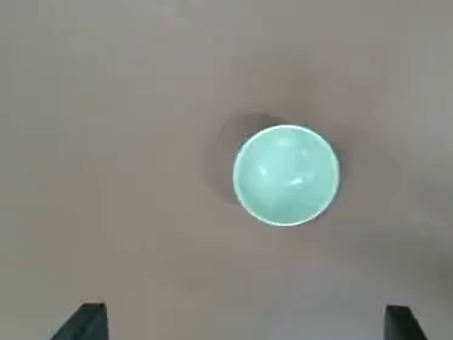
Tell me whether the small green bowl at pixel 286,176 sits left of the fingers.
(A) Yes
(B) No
B

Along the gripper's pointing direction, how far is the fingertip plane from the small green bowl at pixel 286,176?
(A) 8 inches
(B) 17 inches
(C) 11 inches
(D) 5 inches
B

